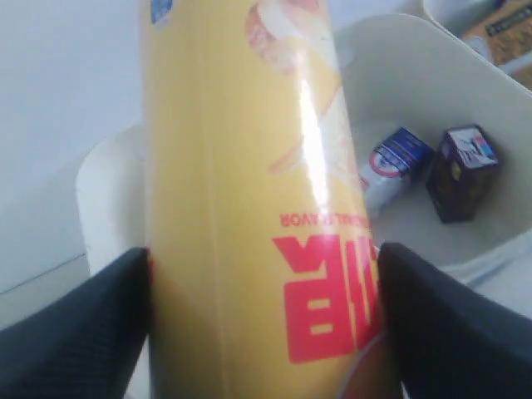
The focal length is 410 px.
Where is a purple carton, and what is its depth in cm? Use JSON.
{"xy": [466, 164], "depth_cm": 35.6}
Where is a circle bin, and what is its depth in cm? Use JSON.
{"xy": [397, 85], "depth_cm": 44.4}
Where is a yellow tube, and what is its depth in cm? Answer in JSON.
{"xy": [267, 303], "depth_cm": 8.3}
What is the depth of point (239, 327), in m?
0.083
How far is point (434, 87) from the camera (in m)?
0.406
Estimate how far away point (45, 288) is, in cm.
47.3
